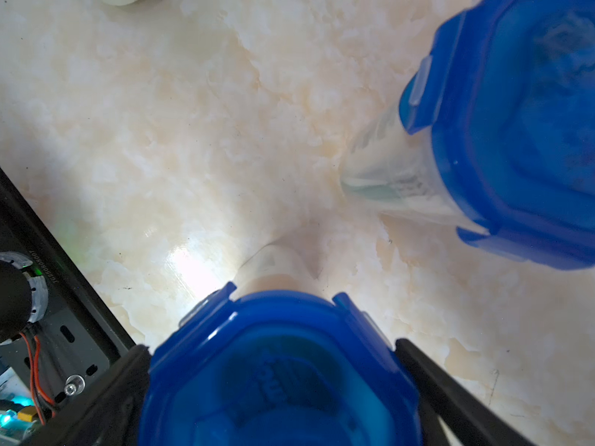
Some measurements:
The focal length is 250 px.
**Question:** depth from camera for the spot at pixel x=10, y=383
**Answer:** 19.6 centimetres

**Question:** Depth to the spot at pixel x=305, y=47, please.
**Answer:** 21.4 centimetres

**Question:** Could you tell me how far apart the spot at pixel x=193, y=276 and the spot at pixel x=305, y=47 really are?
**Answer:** 21.0 centimetres

